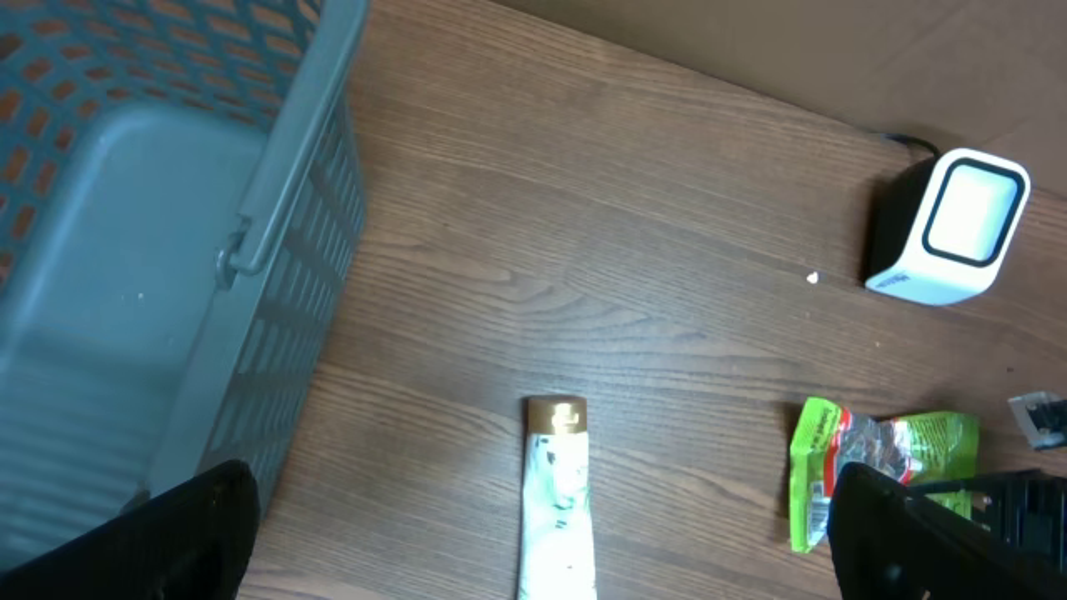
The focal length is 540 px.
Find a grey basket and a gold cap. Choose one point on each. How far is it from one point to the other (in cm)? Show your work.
Grey basket: pixel (184, 185), depth ~ 45.7 cm
Gold cap: pixel (554, 410), depth ~ 43.0 cm
Offset across the image ~ 36.5 cm
Depth offset = 45.7 - 43.0 = 2.7 cm
Total distance = sqrt(offset across the image**2 + depth offset**2) = sqrt(36.5**2 + 2.7**2) = 36.6 cm
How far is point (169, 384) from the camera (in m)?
0.431
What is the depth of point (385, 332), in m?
0.460
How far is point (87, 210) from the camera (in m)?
0.444
